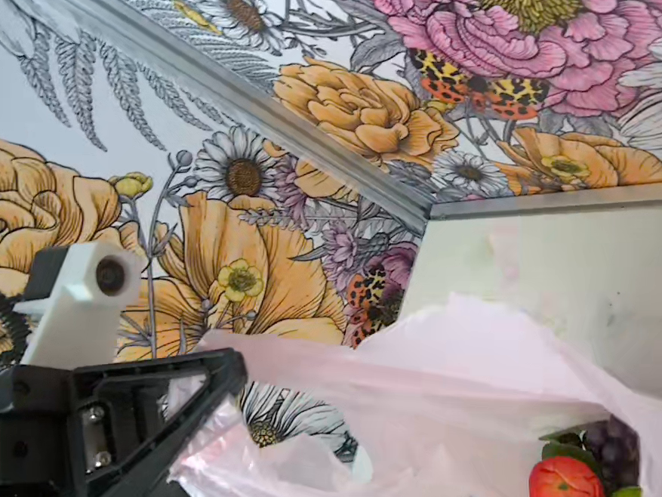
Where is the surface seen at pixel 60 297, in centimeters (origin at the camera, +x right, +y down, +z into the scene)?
(-13.5, 2.3, 31.1)

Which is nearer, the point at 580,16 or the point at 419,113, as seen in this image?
the point at 580,16

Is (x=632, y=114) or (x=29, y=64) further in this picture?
(x=29, y=64)

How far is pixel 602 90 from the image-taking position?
1.463ft

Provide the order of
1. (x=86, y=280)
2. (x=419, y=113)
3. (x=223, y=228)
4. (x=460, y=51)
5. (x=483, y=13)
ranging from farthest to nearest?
(x=223, y=228), (x=419, y=113), (x=460, y=51), (x=483, y=13), (x=86, y=280)

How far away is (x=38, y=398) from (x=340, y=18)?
42.2 cm

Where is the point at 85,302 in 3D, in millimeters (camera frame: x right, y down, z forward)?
(-125, 26, 315)

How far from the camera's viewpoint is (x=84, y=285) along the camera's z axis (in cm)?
30.9

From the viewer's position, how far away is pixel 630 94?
43.0 cm

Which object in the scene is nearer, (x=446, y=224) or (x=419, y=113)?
(x=419, y=113)

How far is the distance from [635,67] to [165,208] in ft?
1.994

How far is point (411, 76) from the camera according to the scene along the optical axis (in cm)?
57.8

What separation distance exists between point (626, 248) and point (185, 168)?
1.950 ft

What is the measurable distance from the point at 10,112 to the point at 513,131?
0.583 m

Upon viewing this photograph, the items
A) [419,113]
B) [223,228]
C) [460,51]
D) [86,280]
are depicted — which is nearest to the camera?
[86,280]

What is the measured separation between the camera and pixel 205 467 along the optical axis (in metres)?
0.260

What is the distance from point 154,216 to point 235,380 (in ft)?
1.750

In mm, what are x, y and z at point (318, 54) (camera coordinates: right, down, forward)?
(-9, -217, 624)

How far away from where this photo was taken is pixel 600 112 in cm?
47.8

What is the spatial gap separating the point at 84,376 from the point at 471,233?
60.8 centimetres

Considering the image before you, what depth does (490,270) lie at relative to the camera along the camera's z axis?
71.6cm

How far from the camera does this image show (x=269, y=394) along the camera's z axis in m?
0.829

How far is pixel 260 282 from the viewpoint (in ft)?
2.693
